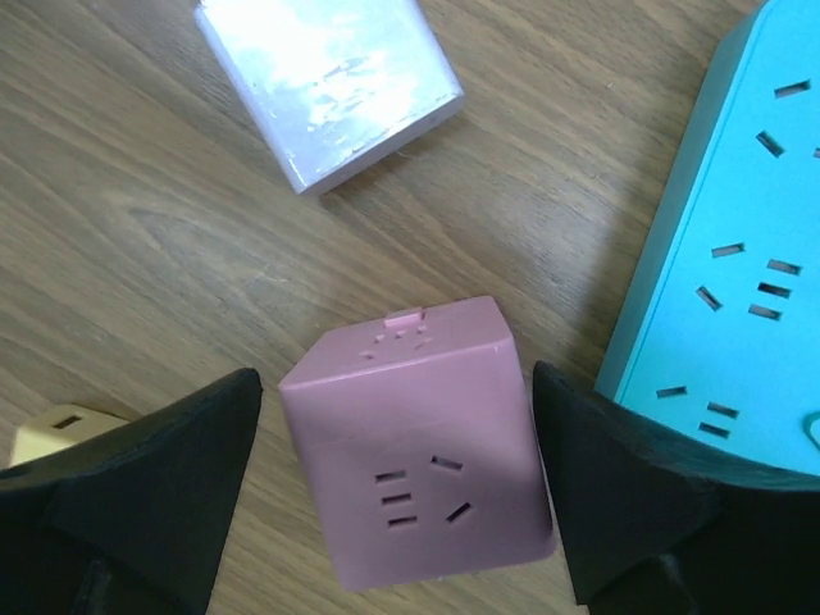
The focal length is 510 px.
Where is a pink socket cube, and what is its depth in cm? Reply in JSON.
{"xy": [408, 413], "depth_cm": 12.1}
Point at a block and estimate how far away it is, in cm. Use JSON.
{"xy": [340, 80], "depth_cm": 13.5}
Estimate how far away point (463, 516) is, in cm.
12.5
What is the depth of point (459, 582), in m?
0.198
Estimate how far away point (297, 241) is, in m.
0.173
